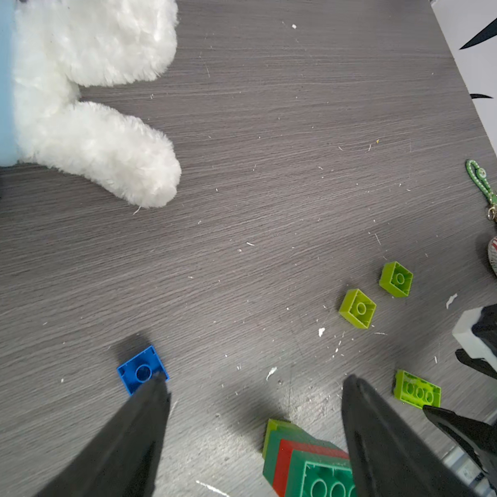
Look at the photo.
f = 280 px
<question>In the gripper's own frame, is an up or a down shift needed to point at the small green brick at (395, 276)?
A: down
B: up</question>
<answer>A</answer>
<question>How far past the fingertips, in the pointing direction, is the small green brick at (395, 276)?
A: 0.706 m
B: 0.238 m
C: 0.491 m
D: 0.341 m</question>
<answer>B</answer>
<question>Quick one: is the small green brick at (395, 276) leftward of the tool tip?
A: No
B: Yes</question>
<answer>A</answer>
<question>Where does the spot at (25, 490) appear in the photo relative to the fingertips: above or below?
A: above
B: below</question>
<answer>B</answer>
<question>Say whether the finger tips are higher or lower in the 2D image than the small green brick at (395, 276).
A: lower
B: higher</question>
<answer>A</answer>
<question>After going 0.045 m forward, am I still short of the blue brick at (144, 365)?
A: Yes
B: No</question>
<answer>A</answer>
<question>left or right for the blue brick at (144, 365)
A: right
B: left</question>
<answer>B</answer>
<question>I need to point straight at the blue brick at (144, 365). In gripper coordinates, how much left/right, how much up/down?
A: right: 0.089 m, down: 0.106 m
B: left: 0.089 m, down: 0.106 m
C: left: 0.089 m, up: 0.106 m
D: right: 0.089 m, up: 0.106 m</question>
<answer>B</answer>
